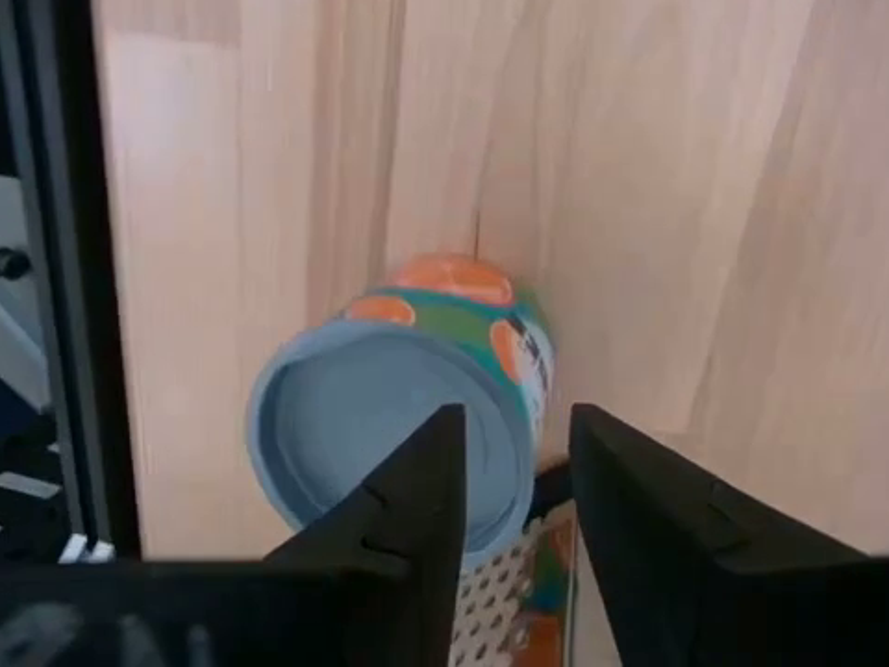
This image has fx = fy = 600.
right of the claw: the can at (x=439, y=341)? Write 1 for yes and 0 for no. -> 0
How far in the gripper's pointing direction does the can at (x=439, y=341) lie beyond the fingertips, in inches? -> 0.6
